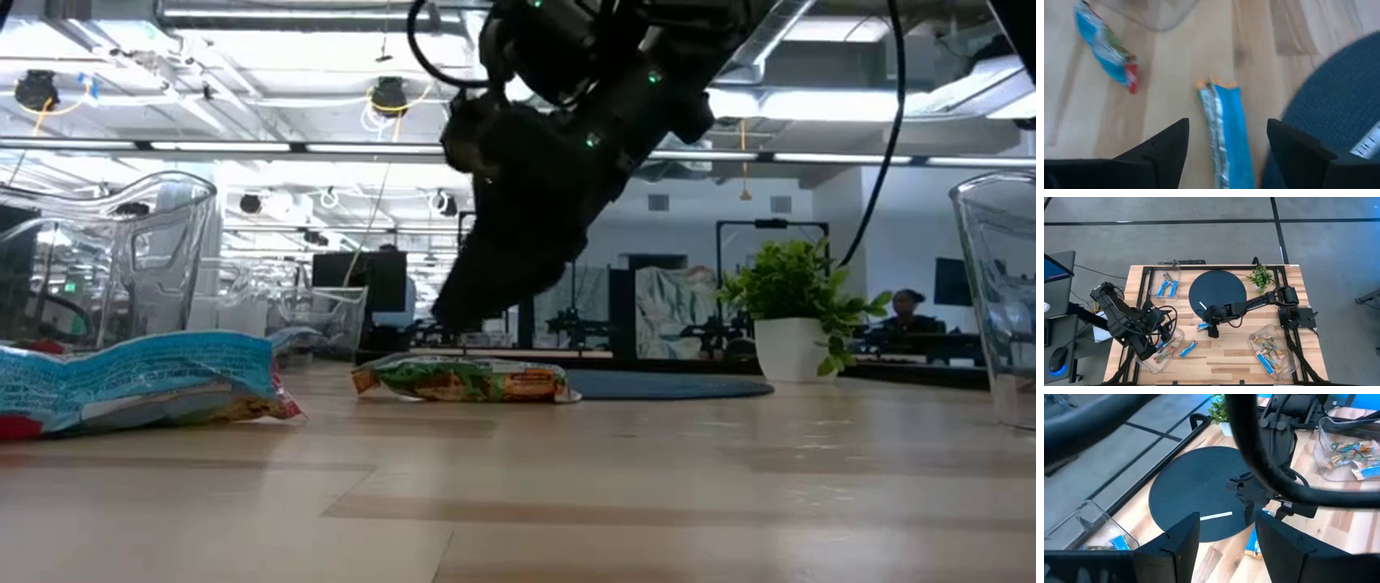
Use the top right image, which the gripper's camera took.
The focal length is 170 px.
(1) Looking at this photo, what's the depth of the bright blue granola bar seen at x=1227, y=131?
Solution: 0.137 m
